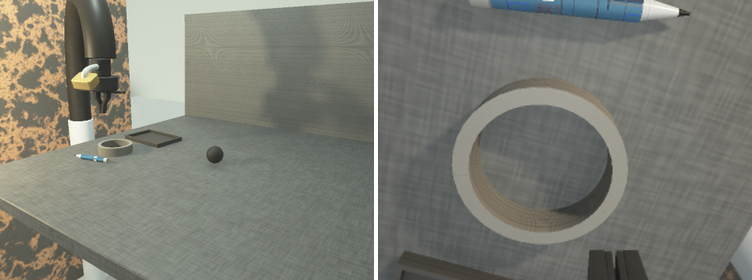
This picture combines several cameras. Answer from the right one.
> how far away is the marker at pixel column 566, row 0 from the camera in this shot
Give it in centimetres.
approx. 16.3 cm
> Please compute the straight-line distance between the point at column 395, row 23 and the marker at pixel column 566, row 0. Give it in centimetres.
approx. 8.6 cm
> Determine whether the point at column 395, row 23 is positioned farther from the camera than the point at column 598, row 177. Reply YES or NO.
NO
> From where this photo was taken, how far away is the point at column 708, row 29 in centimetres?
approx. 17.8 cm
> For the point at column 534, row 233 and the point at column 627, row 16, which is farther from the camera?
the point at column 534, row 233
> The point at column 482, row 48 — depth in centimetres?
approx. 18.4 cm
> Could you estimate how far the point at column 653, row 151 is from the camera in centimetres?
approx. 20.3 cm
